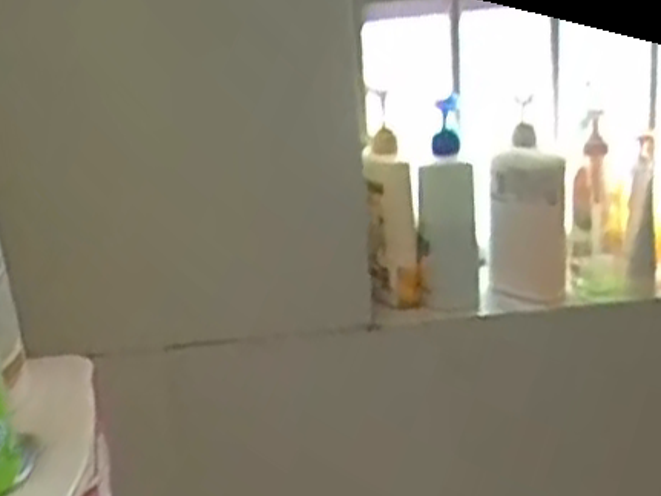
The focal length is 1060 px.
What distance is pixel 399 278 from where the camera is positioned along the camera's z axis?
1240 mm

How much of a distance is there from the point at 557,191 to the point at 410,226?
0.566 feet

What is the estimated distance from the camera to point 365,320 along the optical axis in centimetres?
123.8

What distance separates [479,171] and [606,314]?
26.3cm

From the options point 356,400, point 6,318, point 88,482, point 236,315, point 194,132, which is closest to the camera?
point 88,482

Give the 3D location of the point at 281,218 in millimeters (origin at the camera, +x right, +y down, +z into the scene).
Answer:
(-54, -32, 1161)

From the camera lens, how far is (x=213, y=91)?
1127mm

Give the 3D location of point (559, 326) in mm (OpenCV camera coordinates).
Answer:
(265, 91, 1259)

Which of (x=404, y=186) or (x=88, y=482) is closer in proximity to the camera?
(x=88, y=482)

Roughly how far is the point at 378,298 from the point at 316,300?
71 millimetres

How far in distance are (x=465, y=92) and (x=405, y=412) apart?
437 mm

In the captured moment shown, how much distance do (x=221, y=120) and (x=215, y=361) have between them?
0.414 metres

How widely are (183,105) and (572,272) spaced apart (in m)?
0.482

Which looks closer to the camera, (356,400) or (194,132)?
(194,132)

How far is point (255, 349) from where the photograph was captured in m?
1.362

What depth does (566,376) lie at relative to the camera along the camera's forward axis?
55.04 inches

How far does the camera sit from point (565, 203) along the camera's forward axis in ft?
4.238

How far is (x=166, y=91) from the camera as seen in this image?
1.178 m

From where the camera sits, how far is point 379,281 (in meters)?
1.232

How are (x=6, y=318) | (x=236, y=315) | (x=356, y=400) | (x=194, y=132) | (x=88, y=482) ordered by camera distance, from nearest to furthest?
(x=88, y=482)
(x=6, y=318)
(x=194, y=132)
(x=236, y=315)
(x=356, y=400)

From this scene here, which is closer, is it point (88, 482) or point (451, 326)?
point (88, 482)

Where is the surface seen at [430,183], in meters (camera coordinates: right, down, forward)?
(0.113, -0.073, 1.220)

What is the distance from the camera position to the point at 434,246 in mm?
1261
